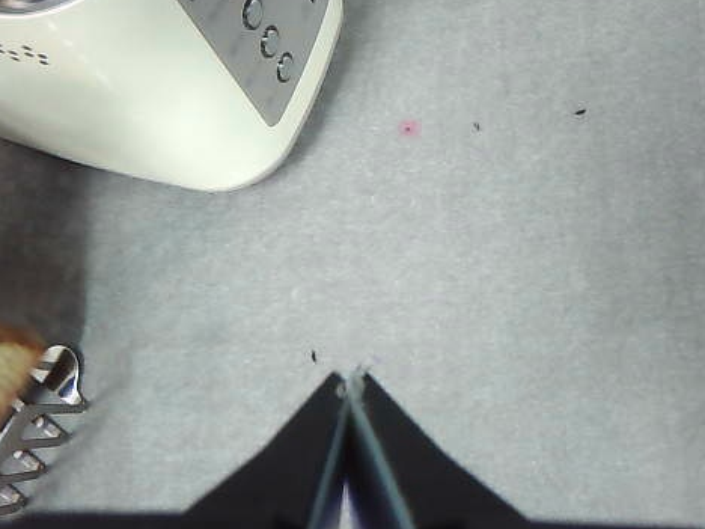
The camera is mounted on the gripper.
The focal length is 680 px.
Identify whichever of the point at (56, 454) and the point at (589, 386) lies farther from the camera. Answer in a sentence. The point at (56, 454) is deeper.
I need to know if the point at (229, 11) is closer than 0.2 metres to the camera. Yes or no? no
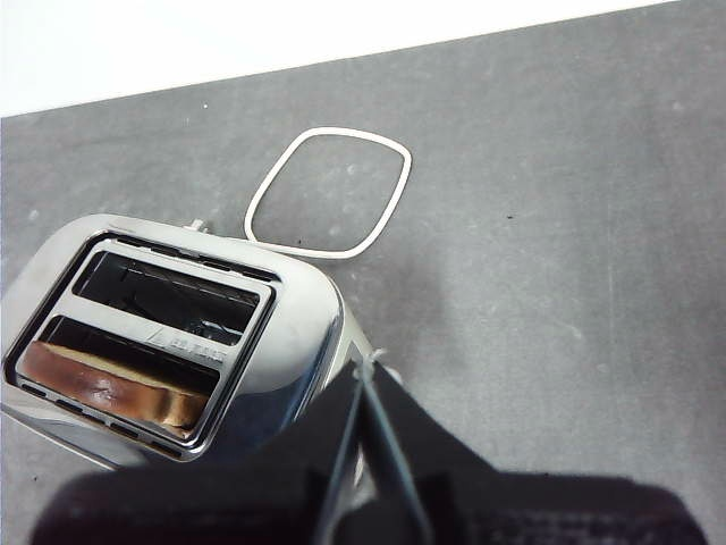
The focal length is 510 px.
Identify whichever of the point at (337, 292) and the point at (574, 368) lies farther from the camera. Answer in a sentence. The point at (574, 368) is deeper.
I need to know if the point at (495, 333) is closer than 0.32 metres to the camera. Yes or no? no
